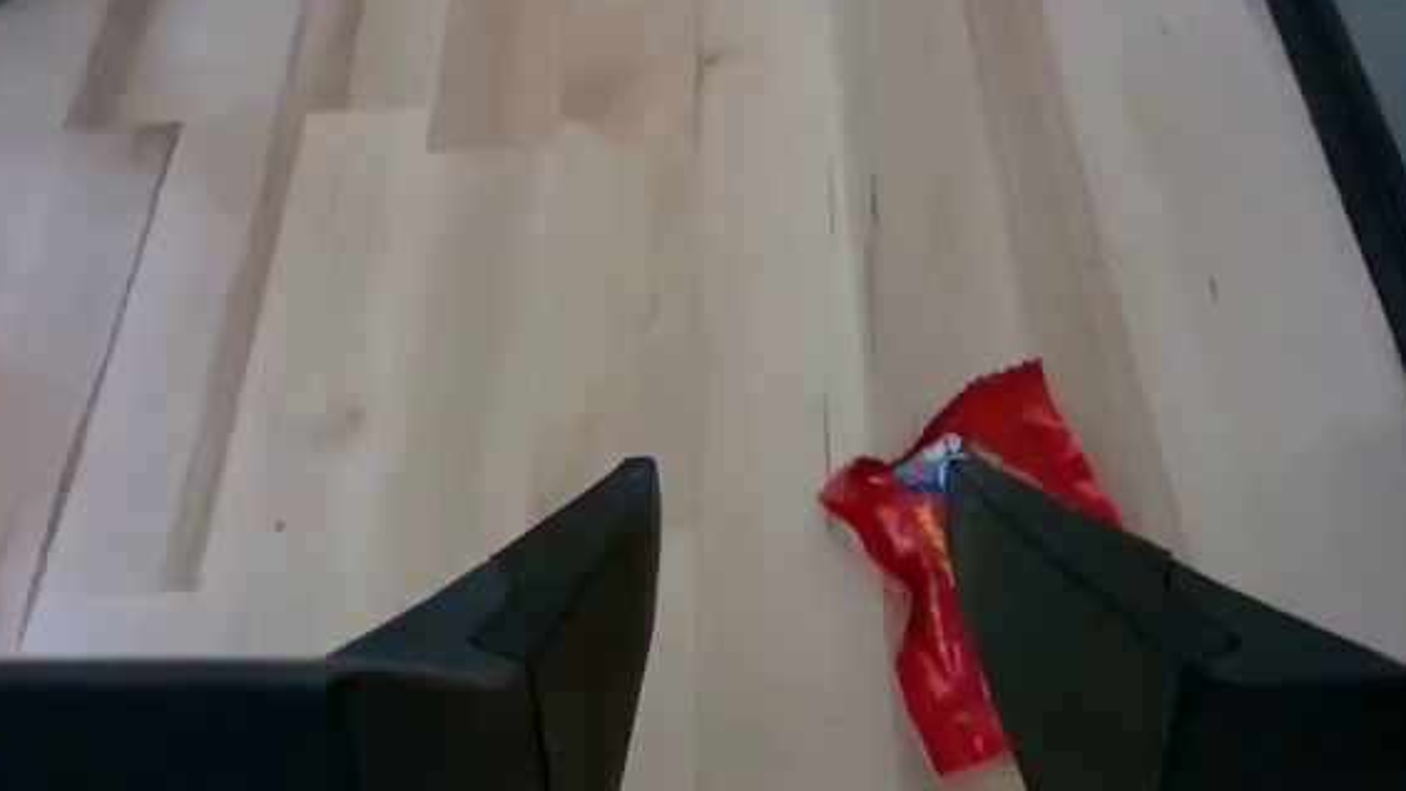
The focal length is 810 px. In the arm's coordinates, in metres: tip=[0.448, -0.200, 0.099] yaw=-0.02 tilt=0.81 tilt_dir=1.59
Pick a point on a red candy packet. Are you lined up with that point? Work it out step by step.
Red candy packet: at (999, 421)
Going straight down, the gripper lands at: (789, 603)
Gap right in the image ≈ 0.053 m
Gap up in the image ≈ 0.042 m
Image right, in the arm's axes = (cos(yaw), sin(yaw)) = (cos(-0.02), sin(-0.02)) = (1.000, -0.020)
Image up, in the arm's axes = (-sin(yaw), cos(yaw)) = (0.020, 1.000)
Move = gap right × image right + gap up × image up = 0.053 × (1.000, -0.020) + 0.042 × (0.020, 1.000) = (0.054, 0.041) m
New position = tip + move = (0.448, -0.200) + (0.054, 0.041) = (0.502, -0.159) m
Distance to move = √(0.054² + 0.041²) = 0.068 m
Lined up (within 0.02 m)? 0.068 ≥ 0.02, so no
